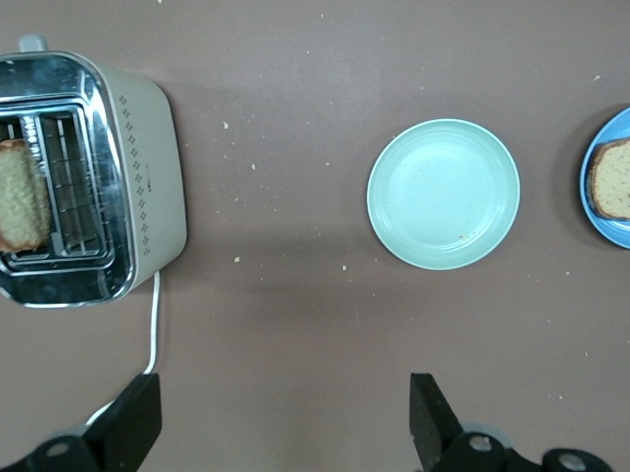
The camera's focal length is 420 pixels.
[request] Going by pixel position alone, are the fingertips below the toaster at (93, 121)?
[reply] yes
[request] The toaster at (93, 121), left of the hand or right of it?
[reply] left
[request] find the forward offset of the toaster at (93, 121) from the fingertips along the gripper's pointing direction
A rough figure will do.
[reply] 24 centimeters
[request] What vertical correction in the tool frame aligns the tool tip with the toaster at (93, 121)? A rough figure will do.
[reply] up: 14 centimeters
